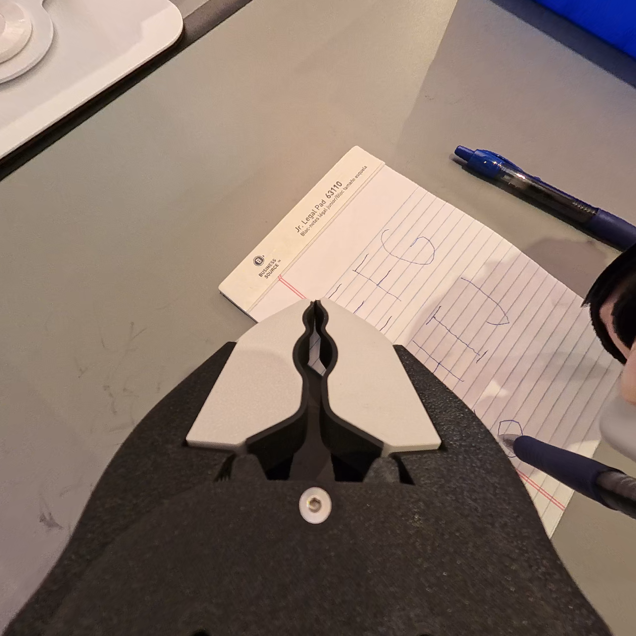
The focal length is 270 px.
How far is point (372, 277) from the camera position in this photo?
0.503 ft

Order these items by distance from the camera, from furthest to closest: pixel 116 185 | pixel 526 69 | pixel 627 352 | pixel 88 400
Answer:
pixel 526 69, pixel 116 185, pixel 88 400, pixel 627 352

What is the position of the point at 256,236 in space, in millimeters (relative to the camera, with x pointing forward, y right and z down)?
(159, -36, -49)

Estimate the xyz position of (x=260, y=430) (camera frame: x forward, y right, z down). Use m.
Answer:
(0.066, -0.014, 0.028)

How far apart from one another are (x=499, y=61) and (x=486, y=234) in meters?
0.144

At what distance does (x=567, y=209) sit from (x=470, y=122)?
0.279ft

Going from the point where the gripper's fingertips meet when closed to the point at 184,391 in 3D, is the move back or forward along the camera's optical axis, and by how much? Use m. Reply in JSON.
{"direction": "back", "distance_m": 0.068}

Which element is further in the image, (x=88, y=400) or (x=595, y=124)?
(x=595, y=124)

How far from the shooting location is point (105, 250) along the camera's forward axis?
6.09 inches

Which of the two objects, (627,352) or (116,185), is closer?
(627,352)

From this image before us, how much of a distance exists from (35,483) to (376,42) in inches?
13.39

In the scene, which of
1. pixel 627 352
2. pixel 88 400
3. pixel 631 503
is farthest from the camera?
pixel 88 400

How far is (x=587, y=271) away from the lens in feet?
0.515

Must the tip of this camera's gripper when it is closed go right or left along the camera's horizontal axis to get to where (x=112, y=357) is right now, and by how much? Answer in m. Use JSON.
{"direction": "left", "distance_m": 0.107}

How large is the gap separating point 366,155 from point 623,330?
155mm

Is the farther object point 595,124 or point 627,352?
point 595,124

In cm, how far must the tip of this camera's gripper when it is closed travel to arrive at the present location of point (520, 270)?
12.2

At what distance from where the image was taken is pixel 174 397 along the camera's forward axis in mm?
74

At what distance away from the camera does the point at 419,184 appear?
0.169 m

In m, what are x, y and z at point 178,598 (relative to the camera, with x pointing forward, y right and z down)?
(0.039, -0.020, 0.041)

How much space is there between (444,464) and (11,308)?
0.711ft

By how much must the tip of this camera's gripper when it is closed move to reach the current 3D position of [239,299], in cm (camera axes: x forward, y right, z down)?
(0.4, -4.2, -0.2)

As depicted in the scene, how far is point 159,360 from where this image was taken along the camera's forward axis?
0.462 feet

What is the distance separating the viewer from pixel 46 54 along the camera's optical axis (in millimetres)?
183

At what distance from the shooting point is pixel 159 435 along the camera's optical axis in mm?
64

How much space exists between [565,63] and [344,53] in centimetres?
16.1

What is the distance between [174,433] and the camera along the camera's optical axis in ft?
0.214
